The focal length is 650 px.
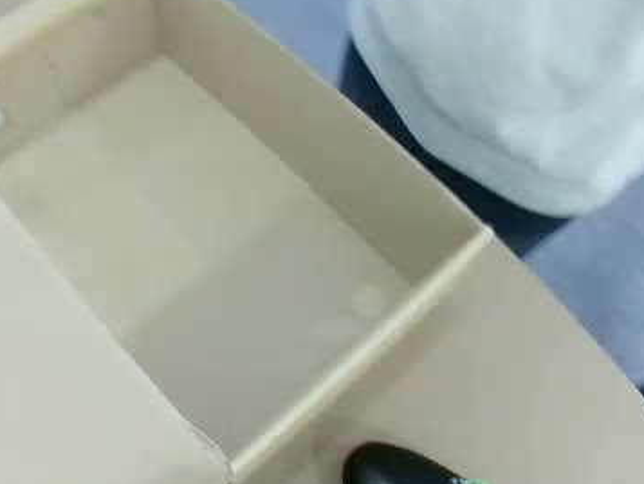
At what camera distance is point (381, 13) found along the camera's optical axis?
24.69 inches

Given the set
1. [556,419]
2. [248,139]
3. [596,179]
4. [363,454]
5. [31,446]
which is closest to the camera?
[31,446]

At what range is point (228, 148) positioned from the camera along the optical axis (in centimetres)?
52.5

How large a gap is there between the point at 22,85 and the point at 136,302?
0.621ft

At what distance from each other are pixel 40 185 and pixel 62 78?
0.289ft

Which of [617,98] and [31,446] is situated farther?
[617,98]

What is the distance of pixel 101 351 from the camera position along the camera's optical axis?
12.59 inches

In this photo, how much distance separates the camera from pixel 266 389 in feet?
1.460

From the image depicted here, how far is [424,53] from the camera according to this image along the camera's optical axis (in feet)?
1.958

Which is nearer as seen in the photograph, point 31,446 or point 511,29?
point 31,446

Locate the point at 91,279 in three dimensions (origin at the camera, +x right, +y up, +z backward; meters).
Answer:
(-0.169, -0.026, -0.459)

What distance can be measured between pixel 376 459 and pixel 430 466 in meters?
0.038

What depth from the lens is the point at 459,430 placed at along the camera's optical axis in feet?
1.492

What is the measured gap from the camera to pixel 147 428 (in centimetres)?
30.7

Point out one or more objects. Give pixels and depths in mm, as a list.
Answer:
- box [186,260]: 477 mm

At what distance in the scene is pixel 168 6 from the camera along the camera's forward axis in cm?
49.7

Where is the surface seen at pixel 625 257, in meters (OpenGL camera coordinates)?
(0.823, -0.028, -1.642)

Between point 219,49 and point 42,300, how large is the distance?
251 mm
